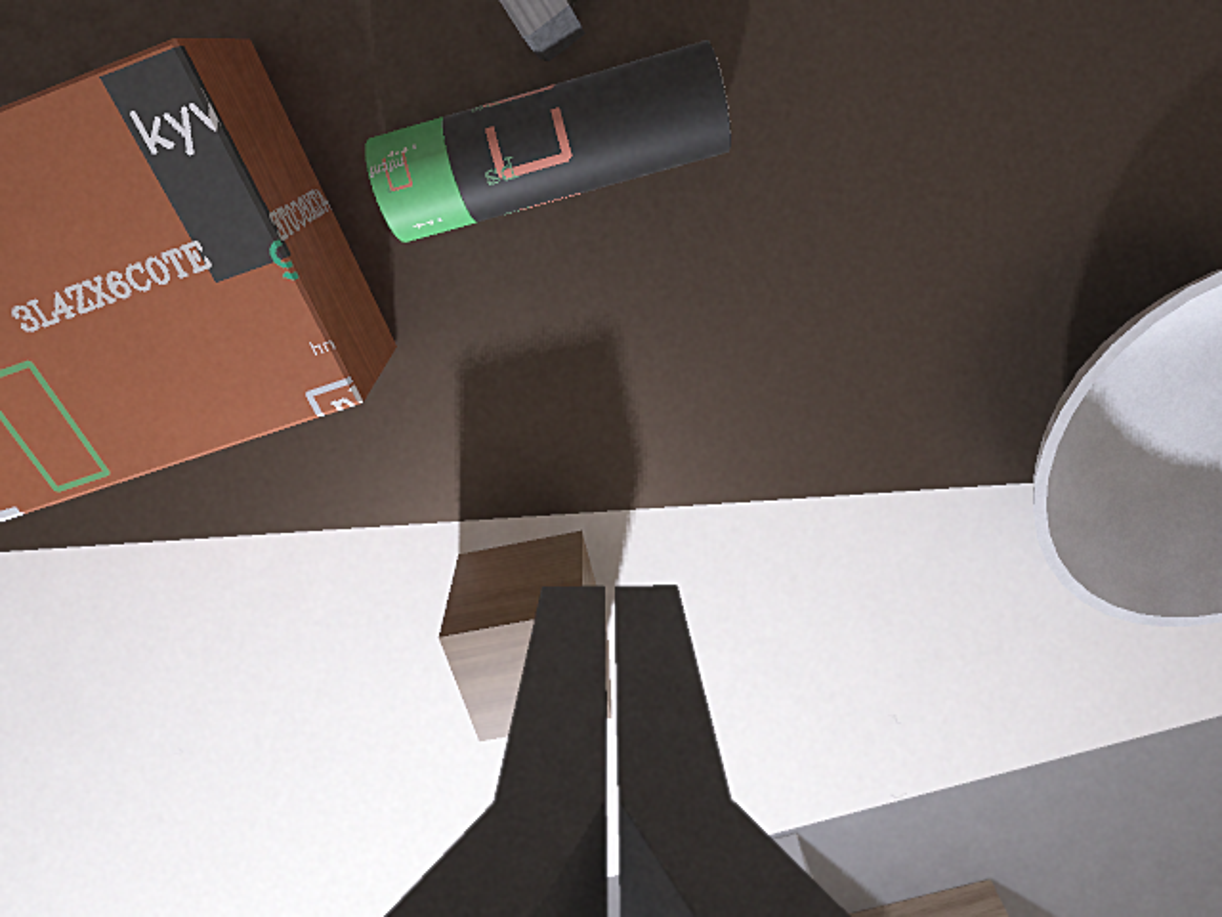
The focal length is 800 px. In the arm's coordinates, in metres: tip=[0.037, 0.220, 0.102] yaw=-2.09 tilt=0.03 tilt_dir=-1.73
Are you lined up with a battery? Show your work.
Battery: at (550, 142)
Going straight down, the gripper lands at: (594, 336)
Offset right in the image ~ -0.007 m
Offset up in the image ~ 0.045 m
Image right, in the arm's axes = (cos(yaw), sin(yaw)) = (cos(-2.09), sin(-2.09)) = (-0.496, -0.868)
Image up, in the arm's axes = (-sin(yaw), cos(yaw)) = (0.868, -0.496)
Move = offset right * image right + offset up * image up = -0.007 * (-0.496, -0.868) + 0.045 * (0.868, -0.496) = (0.043, -0.016) m
Target = tip + move = (0.037, 0.220) + (0.043, -0.016) = (0.080, 0.204) m
Distance to move = sqrt(0.043**2 + (-0.016)**2) = 0.046 m
Lined up (within 0.02 m)? 0.046 >= 0.02, so no
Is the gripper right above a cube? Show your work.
Cube: at (505, 621)
Going straight down, the gripper lands at: (594, 336)
Offset right in the image ~ -0.023 m
Offset up in the image ~ -0.058 m
Image right, in the arm's axes = (cos(yaw), sin(yaw)) = (cos(-2.09), sin(-2.09)) = (-0.496, -0.868)
Image up, in the arm's axes = (-sin(yaw), cos(yaw)) = (0.868, -0.496)
Move = offset right * image right + offset up * image up = -0.023 * (-0.496, -0.868) + (-0.058) * (0.868, -0.496) = (-0.039, 0.049) m
Target = tip + move = (0.037, 0.220) + (-0.039, 0.049) = (-0.002, 0.269) m
Distance to move = sqrt((-0.039)**2 + 0.049**2) = 0.063 m
Lined up (within 0.02 m)? 0.063 >= 0.02, so no
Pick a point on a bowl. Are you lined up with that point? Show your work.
Bowl: at (1140, 467)
Going straight down, the gripper lands at: (594, 336)
Offset right in the image ~ 0.141 m
Offset up in the image ~ -0.038 m
Image right, in the arm's axes = (cos(yaw), sin(yaw)) = (cos(-2.09), sin(-2.09)) = (-0.496, -0.868)
Image up, in the arm's axes = (-sin(yaw), cos(yaw)) = (0.868, -0.496)
Move = offset right * image right + offset up * image up = 0.141 * (-0.496, -0.868) + (-0.038) * (0.868, -0.496) = (-0.103, -0.104) m
Target = tip + move = (0.037, 0.220) + (-0.103, -0.104) = (-0.066, 0.116) m
Distance to move = sqrt((-0.103)**2 + (-0.104)**2) = 0.146 m
Lined up (within 0.02 m)? 0.146 >= 0.02, so no
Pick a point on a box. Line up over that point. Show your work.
Box: at (167, 274)
Going straight down, the gripper lands at: (594, 336)
Offset right in the image ~ -0.079 m
Offset up in the image ~ 0.025 m
Image right, in the arm's axes = (cos(yaw), sin(yaw)) = (cos(-2.09), sin(-2.09)) = (-0.496, -0.868)
Image up, in the arm's axes = (-sin(yaw), cos(yaw)) = (0.868, -0.496)
Move = offset right * image right + offset up * image up = -0.079 * (-0.496, -0.868) + 0.025 * (0.868, -0.496) = (0.061, 0.056) m
Target = tip + move = (0.037, 0.220) + (0.061, 0.056) = (0.098, 0.276) m
Distance to move = sqrt(0.061**2 + 0.056**2) = 0.083 m
Already lined up (within 0.02 m)? 0.083 >= 0.02, so no
